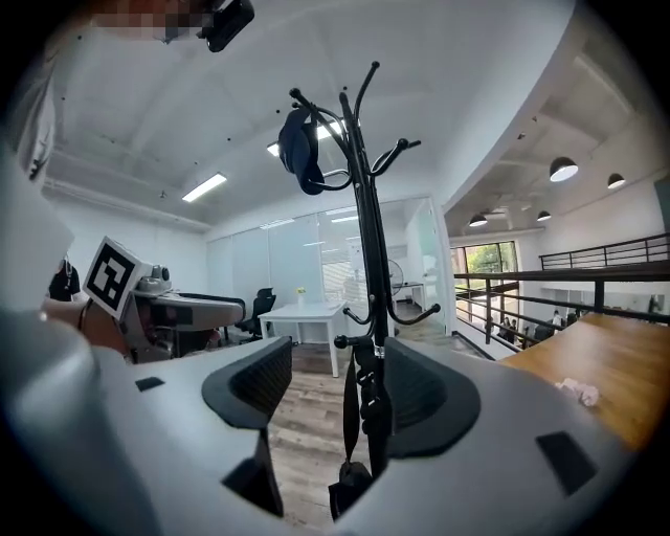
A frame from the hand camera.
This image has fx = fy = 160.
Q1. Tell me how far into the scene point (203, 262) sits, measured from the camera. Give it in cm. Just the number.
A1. 344.5

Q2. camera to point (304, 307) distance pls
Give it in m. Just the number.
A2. 2.193

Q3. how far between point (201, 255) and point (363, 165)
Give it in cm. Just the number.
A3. 473.4

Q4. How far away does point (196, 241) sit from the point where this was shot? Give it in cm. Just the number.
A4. 329.9

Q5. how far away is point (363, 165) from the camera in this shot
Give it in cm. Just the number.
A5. 32.0

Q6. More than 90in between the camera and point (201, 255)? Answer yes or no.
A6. Yes

